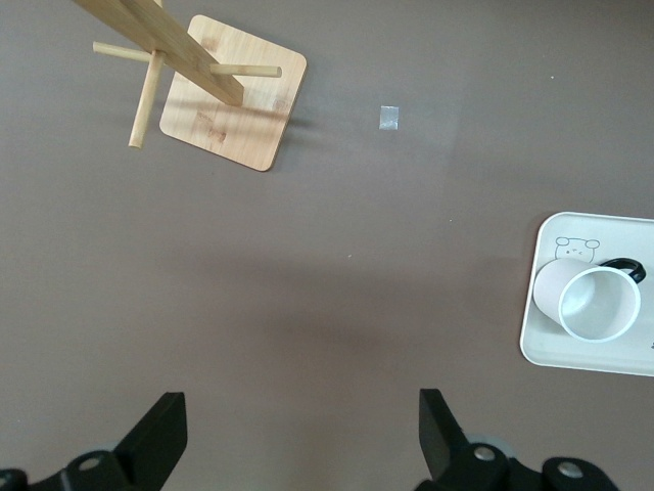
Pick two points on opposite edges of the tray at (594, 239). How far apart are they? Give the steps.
Real span ≈ 22.2 cm
Edges: (585, 370), (600, 215)
Apparent span = sqrt((600 - 585)^2 + (370 - 215)^2) = 156 px
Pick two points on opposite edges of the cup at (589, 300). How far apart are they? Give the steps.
Real span ≈ 9.7 cm
Edges: (589, 264), (589, 341)
Apparent span = 341 - 264 = 77 px
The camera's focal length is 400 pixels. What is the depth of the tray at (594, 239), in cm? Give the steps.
Depth = focal length * real span / apparent span = 400 * 22.2 / 156 = 56.9 cm
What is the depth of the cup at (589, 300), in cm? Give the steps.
Depth = focal length * real span / apparent span = 400 * 9.7 / 77 = 50.4 cm
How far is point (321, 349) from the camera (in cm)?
57.8
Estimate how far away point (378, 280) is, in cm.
56.0
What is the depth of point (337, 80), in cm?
52.2
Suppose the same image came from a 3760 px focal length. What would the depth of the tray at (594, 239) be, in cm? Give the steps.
Depth = focal length * real span / apparent span = 3760 * 22.2 / 156 = 535.1 cm
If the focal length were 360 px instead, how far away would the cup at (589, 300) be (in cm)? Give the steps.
Depth = focal length * real span / apparent span = 360 * 9.7 / 77 = 45.4 cm
